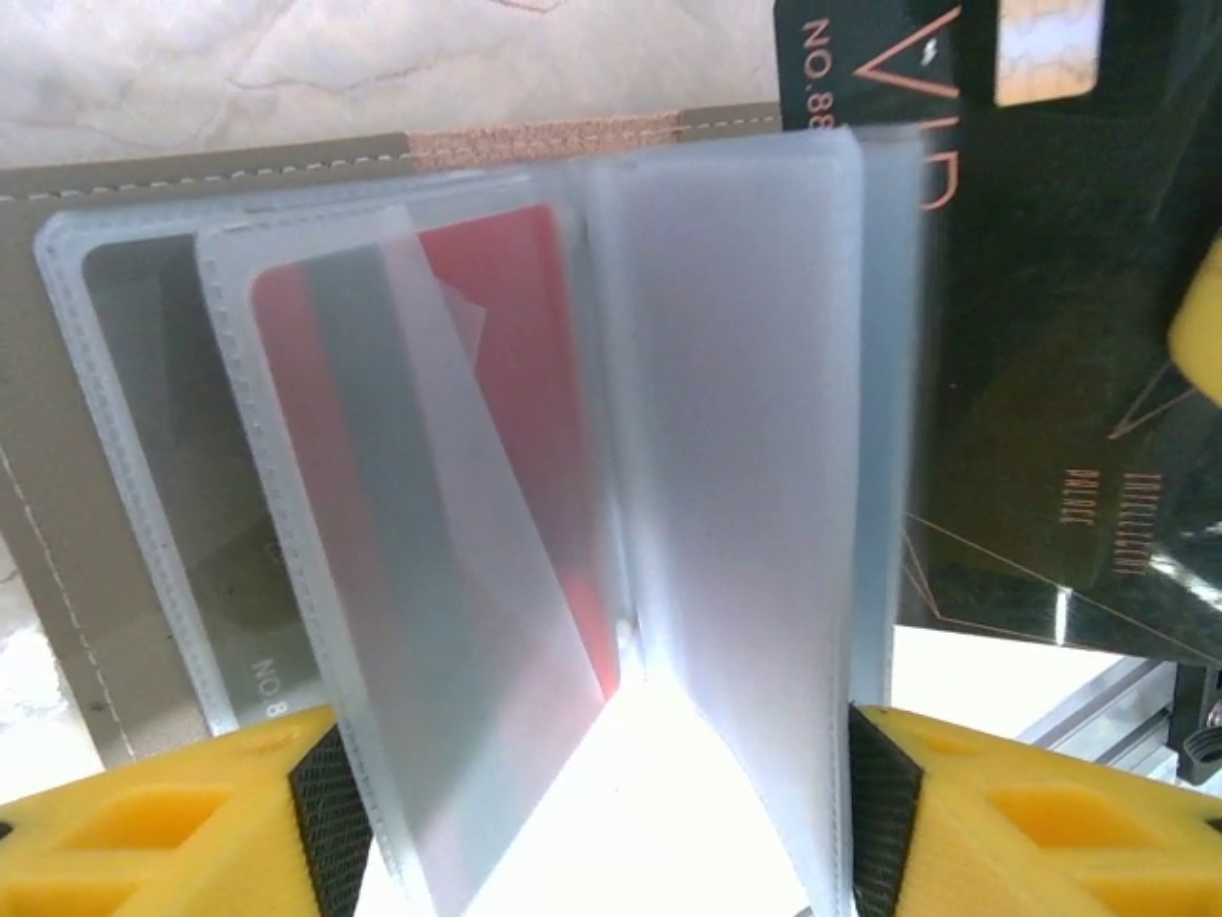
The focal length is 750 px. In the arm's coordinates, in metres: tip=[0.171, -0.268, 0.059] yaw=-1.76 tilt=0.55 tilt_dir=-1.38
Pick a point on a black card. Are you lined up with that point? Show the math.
Black card: at (1032, 381)
Going straight down, the gripper lands at: (526, 660)
Gap right in the picture ~ 0.049 m
Gap up in the picture ~ 0.043 m
Picture right, in the arm's axes = (cos(yaw), sin(yaw)) = (cos(-1.76), sin(-1.76)) = (-0.188, -0.982)
Picture up, in the arm's axes = (-sin(yaw), cos(yaw)) = (0.982, -0.188)
Move = gap right * picture right + gap up * picture up = 0.049 * (-0.188, -0.982) + 0.043 * (0.982, -0.188) = (0.033, -0.056) m
New position = tip + move = (0.171, -0.268) + (0.033, -0.056) = (0.204, -0.324) m
Length of the move = sqrt(0.033**2 + (-0.056)**2) = 0.065 m
Lined up (within 0.02 m)? 0.065 >= 0.02, so no
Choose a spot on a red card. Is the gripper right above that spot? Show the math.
Red card: at (516, 381)
Going straight down, the gripper lands at: (526, 660)
Gap right in the picture ~ 0.002 m
Gap up in the picture ~ 0.041 m
Picture right, in the arm's axes = (cos(yaw), sin(yaw)) = (cos(-1.76), sin(-1.76)) = (-0.188, -0.982)
Picture up, in the arm's axes = (-sin(yaw), cos(yaw)) = (0.982, -0.188)
Move = gap right * picture right + gap up * picture up = 0.002 * (-0.188, -0.982) + 0.041 * (0.982, -0.188) = (0.040, -0.010) m
New position = tip + move = (0.171, -0.268) + (0.040, -0.010) = (0.211, -0.278) m
Length of the move = sqrt(0.040**2 + (-0.010)**2) = 0.041 m
Lined up (within 0.02 m)? 0.041 >= 0.02, so no
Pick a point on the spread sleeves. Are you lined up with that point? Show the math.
Spread sleeves: at (745, 421)
Going straight down, the gripper lands at: (526, 660)
Gap right in the picture ~ 0.020 m
Gap up in the picture ~ 0.038 m
Picture right, in the arm's axes = (cos(yaw), sin(yaw)) = (cos(-1.76), sin(-1.76)) = (-0.188, -0.982)
Picture up, in the arm's axes = (-sin(yaw), cos(yaw)) = (0.982, -0.188)
Move = gap right * picture right + gap up * picture up = 0.020 * (-0.188, -0.982) + 0.038 * (0.982, -0.188) = (0.034, -0.027) m
New position = tip + move = (0.171, -0.268) + (0.034, -0.027) = (0.205, -0.295) m
Length of the move = sqrt(0.034**2 + (-0.027)**2) = 0.043 m
Lined up (within 0.02 m)? 0.043 >= 0.02, so no
